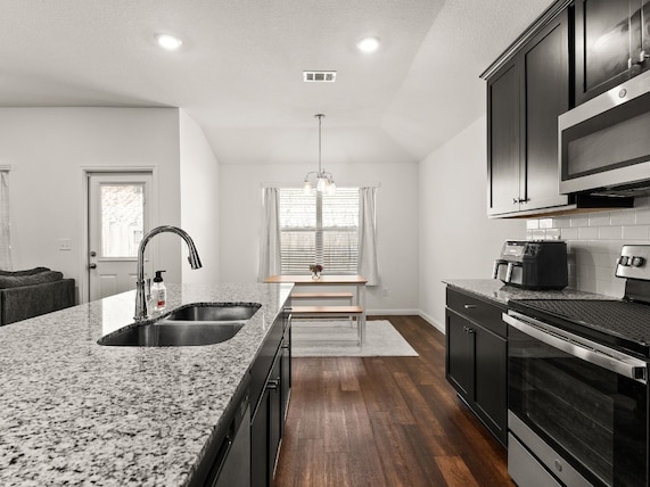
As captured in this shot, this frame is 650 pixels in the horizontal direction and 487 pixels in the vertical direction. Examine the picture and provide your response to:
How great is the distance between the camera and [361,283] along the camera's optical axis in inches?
185

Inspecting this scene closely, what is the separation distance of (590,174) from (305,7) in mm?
1941

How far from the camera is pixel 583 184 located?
1899mm

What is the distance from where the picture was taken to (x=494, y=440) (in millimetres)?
2508

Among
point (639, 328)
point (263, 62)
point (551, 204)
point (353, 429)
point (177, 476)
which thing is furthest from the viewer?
point (263, 62)

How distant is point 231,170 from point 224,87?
2.64 m

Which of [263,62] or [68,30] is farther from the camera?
[263,62]

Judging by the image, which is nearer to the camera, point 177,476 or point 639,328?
point 177,476

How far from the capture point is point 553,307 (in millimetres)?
1802

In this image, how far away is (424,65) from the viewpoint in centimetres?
355

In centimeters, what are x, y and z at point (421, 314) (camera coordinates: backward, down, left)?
(-643, 108, -147)

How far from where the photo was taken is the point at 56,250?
4669 mm

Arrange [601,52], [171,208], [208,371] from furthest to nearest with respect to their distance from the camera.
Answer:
[171,208]
[601,52]
[208,371]

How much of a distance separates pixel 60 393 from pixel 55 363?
244mm

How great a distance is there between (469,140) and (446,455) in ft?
10.6

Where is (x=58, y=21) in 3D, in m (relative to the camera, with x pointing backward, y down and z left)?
(-2.83, -1.51, 1.81)

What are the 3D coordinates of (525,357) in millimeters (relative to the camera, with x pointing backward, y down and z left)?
(-1930, 520, -909)

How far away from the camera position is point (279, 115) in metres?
5.02

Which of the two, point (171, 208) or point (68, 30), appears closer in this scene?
point (68, 30)

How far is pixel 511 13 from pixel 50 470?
9.99 feet

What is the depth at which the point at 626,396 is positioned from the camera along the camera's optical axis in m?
1.30

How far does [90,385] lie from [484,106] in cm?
401

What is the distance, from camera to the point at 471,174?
14.6 feet
